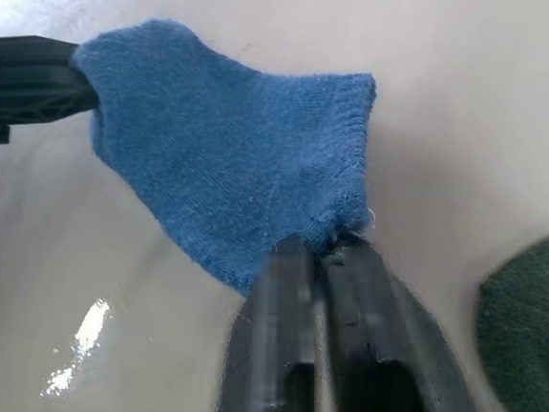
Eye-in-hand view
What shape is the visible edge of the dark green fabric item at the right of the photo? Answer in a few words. Rounded, curved outward
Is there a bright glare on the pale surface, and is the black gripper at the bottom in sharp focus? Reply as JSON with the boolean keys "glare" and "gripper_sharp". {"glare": true, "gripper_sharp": false}
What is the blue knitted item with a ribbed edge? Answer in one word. Sock
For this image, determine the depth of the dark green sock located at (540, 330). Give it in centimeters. Roughly 10.9 centimeters
